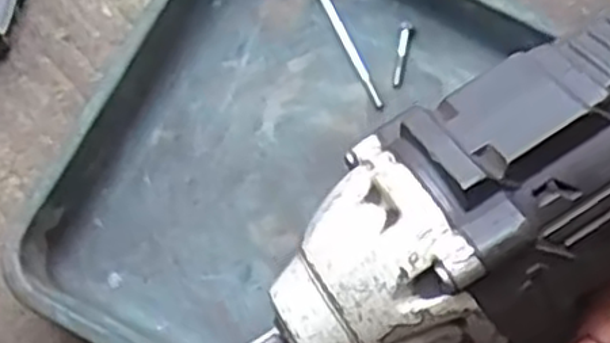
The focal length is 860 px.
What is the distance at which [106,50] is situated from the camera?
538 mm

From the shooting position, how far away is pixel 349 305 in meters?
0.205

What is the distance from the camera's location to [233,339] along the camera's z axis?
1.603 ft

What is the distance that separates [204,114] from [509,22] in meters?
0.190

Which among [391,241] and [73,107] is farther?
[73,107]

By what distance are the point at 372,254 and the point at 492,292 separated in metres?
0.030

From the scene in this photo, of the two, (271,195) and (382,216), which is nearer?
(382,216)

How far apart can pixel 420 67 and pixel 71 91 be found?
214 mm

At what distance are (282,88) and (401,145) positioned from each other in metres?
0.312

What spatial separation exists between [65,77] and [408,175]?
0.375 metres

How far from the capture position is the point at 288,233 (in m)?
0.503

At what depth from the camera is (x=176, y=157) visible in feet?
1.707

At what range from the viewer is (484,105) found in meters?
0.212

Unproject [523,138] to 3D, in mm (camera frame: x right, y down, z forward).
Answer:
(52, -8, 200)

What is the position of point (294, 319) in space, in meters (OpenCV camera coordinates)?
(-0.002, 0.037, 0.212)

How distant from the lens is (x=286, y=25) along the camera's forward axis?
536mm

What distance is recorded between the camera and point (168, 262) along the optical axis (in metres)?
0.507

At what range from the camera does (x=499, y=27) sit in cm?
48.7

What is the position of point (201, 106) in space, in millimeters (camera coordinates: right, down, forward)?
(-63, -40, 528)
